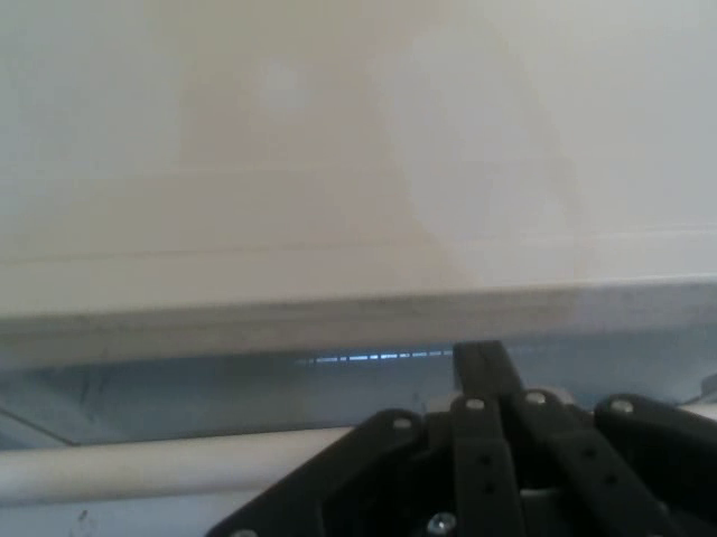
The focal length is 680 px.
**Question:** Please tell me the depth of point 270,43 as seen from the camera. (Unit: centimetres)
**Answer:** From the lens, point 270,43 is about 26.8 cm away.

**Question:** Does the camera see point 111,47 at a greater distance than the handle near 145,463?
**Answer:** Yes.

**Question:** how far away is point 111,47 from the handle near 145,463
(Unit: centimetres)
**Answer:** The handle near 145,463 and point 111,47 sit about 15.5 cm from each other.

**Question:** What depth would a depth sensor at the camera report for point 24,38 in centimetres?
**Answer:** The distance between the lens and point 24,38 is 25.9 cm.

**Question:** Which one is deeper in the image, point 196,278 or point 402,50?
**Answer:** Seen from the camera, of point 402,50 and point 196,278 the further one is point 402,50.

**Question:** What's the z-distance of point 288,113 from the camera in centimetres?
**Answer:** Measured from the camera, point 288,113 is 25.5 cm away.

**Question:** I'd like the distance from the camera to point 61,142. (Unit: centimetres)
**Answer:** Measured from the camera, point 61,142 is 24.2 cm away.

